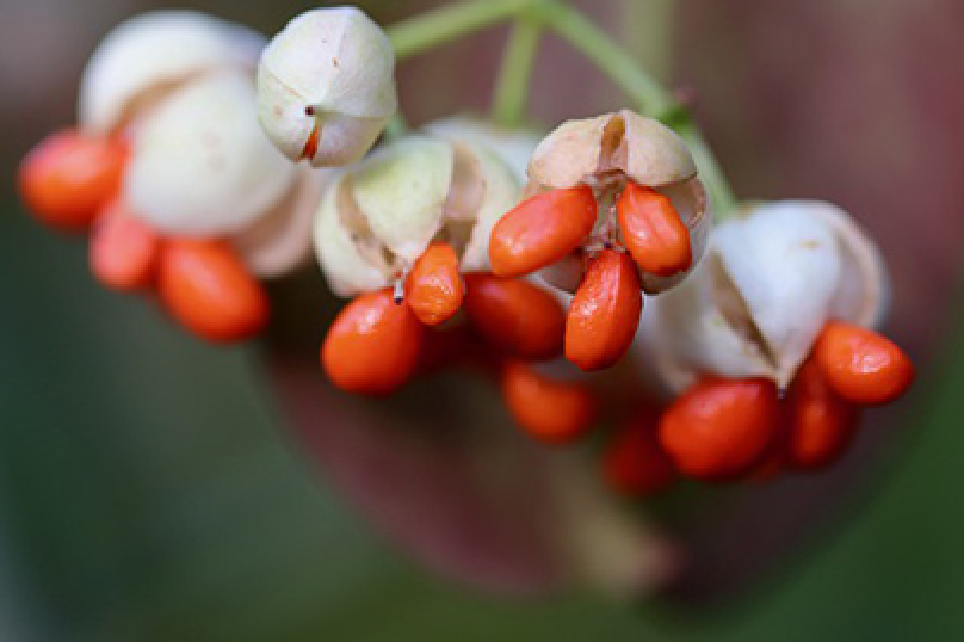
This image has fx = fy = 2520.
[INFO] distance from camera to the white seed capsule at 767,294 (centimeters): 11.8
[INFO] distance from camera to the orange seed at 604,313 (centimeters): 10.9
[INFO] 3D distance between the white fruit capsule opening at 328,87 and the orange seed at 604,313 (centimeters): 1.6
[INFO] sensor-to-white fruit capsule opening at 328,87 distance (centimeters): 11.2
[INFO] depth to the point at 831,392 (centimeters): 12.0
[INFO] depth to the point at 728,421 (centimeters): 11.8
